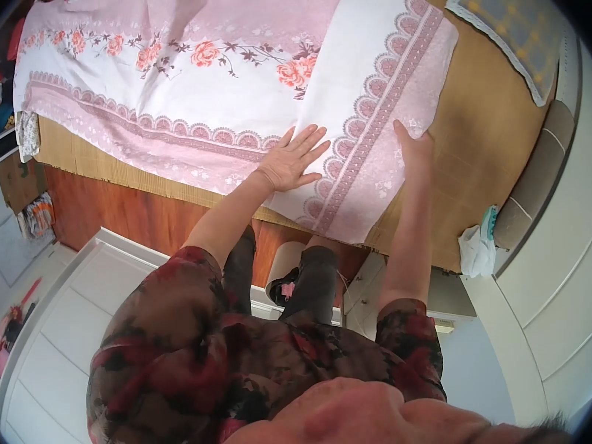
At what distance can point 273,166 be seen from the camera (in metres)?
0.458

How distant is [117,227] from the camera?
1.190 metres

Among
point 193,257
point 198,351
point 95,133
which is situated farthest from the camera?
point 95,133

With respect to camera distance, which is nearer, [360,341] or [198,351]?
[198,351]

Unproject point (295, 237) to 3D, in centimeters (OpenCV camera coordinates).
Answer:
(-0.2, 7.2, 106.8)

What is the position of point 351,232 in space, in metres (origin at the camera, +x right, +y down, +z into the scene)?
(0.124, 0.022, 0.499)

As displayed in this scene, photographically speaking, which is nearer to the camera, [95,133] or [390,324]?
[390,324]

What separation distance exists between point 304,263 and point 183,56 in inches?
26.70

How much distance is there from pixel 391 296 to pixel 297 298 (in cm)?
36.5

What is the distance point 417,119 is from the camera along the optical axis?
0.368 m

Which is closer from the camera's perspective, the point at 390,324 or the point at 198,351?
the point at 198,351

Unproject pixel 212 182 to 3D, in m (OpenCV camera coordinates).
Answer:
(-0.190, -0.091, 0.494)

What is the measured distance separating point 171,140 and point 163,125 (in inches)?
1.69

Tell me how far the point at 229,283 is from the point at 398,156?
50.7 cm

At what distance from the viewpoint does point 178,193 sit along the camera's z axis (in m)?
0.554

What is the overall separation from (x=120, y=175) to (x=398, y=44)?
754 millimetres

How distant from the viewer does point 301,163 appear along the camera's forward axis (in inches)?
18.08

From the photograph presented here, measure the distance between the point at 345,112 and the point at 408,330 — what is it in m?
0.390

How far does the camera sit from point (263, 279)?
1.256 metres

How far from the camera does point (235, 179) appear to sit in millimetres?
494

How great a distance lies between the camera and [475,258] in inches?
21.82

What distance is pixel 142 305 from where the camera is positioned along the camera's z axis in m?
0.169

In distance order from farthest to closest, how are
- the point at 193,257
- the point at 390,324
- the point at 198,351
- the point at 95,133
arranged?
the point at 95,133 > the point at 390,324 > the point at 193,257 > the point at 198,351
